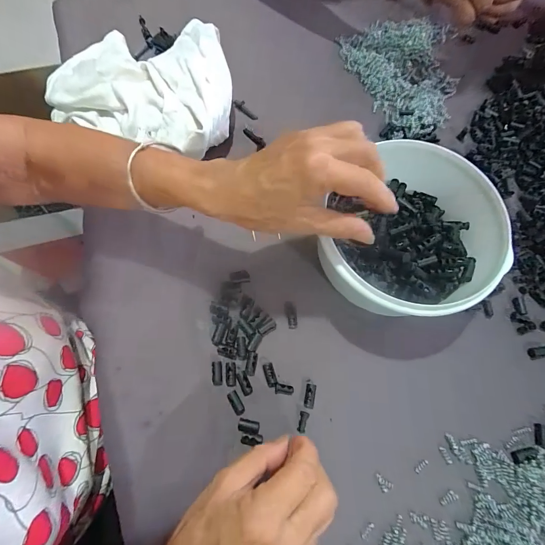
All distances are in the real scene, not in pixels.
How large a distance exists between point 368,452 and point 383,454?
1.3 cm

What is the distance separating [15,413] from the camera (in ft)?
0.757

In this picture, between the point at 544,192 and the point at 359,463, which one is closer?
the point at 359,463

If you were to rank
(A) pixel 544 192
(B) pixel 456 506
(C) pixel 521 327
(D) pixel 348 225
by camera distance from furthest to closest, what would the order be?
1. (A) pixel 544 192
2. (C) pixel 521 327
3. (B) pixel 456 506
4. (D) pixel 348 225

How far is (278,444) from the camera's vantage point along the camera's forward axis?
24.1 cm

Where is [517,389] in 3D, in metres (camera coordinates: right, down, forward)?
(0.230, 0.110, 0.297)

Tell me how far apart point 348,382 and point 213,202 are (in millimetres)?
205

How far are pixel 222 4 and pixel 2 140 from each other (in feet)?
1.308

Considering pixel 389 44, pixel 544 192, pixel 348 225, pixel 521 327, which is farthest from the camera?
pixel 389 44

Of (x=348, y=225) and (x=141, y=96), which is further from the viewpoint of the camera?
(x=141, y=96)

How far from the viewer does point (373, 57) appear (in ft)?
1.361

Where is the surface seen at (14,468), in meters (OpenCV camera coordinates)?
(-0.173, 0.131, 0.212)

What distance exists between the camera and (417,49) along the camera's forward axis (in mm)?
428

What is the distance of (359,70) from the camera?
41.7 centimetres

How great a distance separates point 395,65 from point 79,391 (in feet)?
1.718

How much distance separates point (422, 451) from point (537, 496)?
0.318ft

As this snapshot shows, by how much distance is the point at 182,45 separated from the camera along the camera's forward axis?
36.0 centimetres

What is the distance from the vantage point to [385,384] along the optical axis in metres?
0.297

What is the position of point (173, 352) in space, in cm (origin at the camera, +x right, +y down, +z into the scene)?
(-9.3, 7.5, 29.7)

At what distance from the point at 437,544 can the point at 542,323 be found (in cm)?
22.5

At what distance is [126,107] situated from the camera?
0.354 meters

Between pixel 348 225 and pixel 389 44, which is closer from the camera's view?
pixel 348 225

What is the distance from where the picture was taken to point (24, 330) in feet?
0.816
